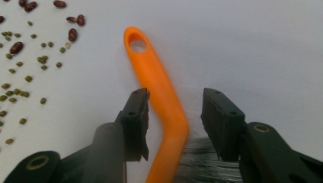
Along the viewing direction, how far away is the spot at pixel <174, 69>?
0.153 metres
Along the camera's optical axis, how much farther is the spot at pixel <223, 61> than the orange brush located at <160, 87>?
0.028 metres
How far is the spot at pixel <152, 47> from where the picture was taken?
0.158 metres
